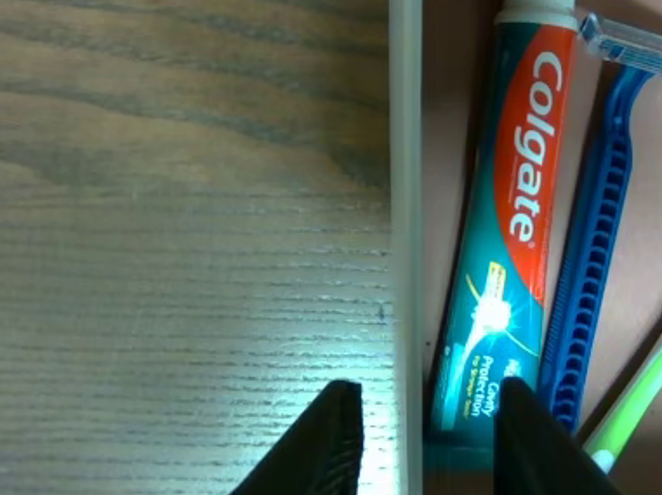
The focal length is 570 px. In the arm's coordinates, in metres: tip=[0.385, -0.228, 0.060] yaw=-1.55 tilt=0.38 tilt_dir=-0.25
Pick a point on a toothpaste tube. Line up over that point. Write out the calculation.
Toothpaste tube: pixel (497, 296)
Spot straight below the gripper: (386, 302)
Offset right in the image ≈ 0.027 m
Offset up in the image ≈ 0.006 m
Image right, in the arm's axes = (cos(yaw), sin(yaw)) = (cos(-1.55), sin(-1.55)) = (0.021, -1.000)
Image up, in the arm's axes = (-sin(yaw), cos(yaw)) = (1.000, 0.021)
Move = offset right · image right + offset up · image up = 0.027 · (0.021, -1.000) + 0.006 · (1.000, 0.021) = (0.007, -0.027) m
Goal = tip + move = (0.385, -0.228) + (0.007, -0.027) = (0.392, -0.255) m
Distance to move = √(0.007² + (-0.027)²) = 0.028 m
Already lined up (within 0.02 m)? 0.028 ≥ 0.02, so no
